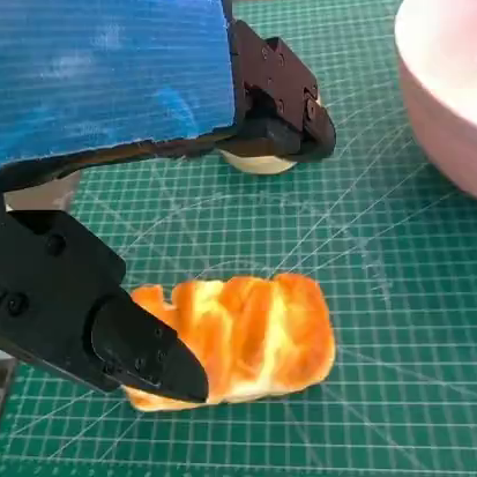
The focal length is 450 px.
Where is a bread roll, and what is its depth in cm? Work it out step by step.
Pixel: (261, 335)
Endpoints: (229, 281), (243, 401)
Span in pixels = sqrt((243 - 229)^2 + (401 - 281)^2) = 121 px
Actual span: about 5.6 cm
Depth = focal length * actual span / span in pixels = 450 * 5.6 / 121 = 20.8 cm
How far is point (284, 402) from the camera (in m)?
0.23
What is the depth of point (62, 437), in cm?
23.3
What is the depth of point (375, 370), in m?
0.23
